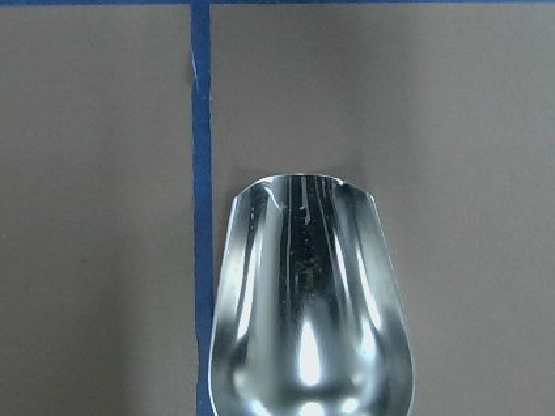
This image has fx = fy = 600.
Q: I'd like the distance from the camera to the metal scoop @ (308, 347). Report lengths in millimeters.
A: ~303 mm.
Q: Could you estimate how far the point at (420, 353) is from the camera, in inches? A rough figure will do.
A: ~13 in.
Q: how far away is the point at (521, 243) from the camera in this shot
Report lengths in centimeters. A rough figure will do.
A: ~33 cm.
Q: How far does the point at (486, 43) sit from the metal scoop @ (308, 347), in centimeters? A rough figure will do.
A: ~18 cm.
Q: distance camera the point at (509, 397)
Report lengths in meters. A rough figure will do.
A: ~0.33 m.
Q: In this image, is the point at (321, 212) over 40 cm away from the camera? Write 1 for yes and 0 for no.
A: 0
